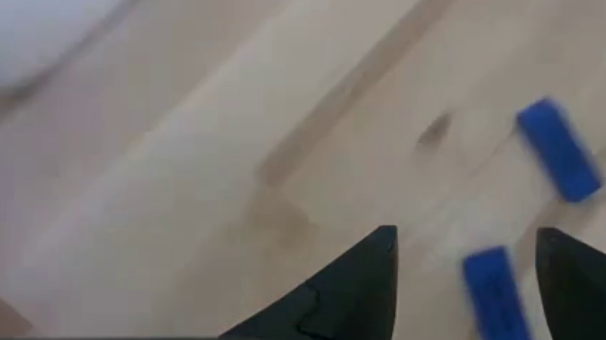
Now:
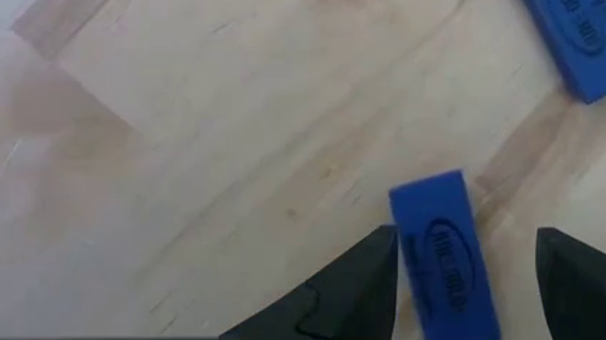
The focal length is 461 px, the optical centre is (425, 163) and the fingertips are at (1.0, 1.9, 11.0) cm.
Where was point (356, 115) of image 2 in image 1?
[439, 217]
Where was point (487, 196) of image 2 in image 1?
[519, 261]
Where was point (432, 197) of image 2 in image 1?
[486, 262]
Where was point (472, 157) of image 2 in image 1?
[508, 238]
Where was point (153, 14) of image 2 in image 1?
[330, 162]
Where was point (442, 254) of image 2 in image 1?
[496, 297]
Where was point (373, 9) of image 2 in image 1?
[447, 154]
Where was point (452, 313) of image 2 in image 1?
[503, 334]
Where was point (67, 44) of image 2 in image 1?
[285, 180]
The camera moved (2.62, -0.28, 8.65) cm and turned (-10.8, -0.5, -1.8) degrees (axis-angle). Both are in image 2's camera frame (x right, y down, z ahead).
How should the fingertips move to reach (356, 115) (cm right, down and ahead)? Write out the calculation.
Match in image 1: (439, 217)
Lens distortion: small
Without the rotation = (439, 217) rotated by (10.8, 0.5, 1.8) degrees = (443, 130)
Parallax in x = 443 − 356 = 87 px
Pixels from centre = 443 − 425 = 18 px
Depth = (focal length × move right − pixels from centre × move ahead) ÷ parallax = (461 × 2.62 − 18 × 8.65) ÷ 87 = (1207.82 − 155.7) ÷ 87 = 1052.12 ÷ 87 = 12.1 cm
Right of the camera = (x − centre x) × depth ÷ focal length = (356 − 425) × 12.1 ÷ 461 = -1.8 cm
Down from the camera = (y − centre y) × depth ÷ focal length = (115 − 163) × 12.1 ÷ 461 = -1.3 cm
From the fingertips = (right, down, depth) − fingertips = (-1.8, -1.3, 12.1) − (1.0, 1.9, 11.0) = (-2.8, -3.2, 1.1) cm
Between the fingers? no
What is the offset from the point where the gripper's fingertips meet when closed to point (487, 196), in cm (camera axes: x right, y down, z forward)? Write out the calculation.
Match in image 1: (519, 261)
Lens distortion: small
Without the rotation = (519, 261) rotated by (10.8, 0.5, 1.8) degrees = (519, 176)
Parallax in x = 519 − 487 = 32 px
Pixels from centre = 519 − 425 = 94 px
Depth = (focal length × move right − pixels from centre × move ahead) ÷ parallax = (461 × 2.62 − 94 × 8.65) ÷ 32 = (1207.82 − 813.1) ÷ 32 = 394.72 ÷ 32 = 12.3 cm
Right of the camera = (x − centre x) × depth ÷ focal length = (487 − 425) × 12.3 ÷ 461 = 1.7 cm
Down from the camera = (y − centre y) × depth ÷ focal length = (196 − 163) × 12.3 ÷ 461 = 0.9 cm
From the fingertips = (right, down, depth) − fingertips = (1.7, 0.9, 12.3) − (1.0, 1.9, 11.0) = (0.7, -1.0, 1.3) cm
Between the fingers? no
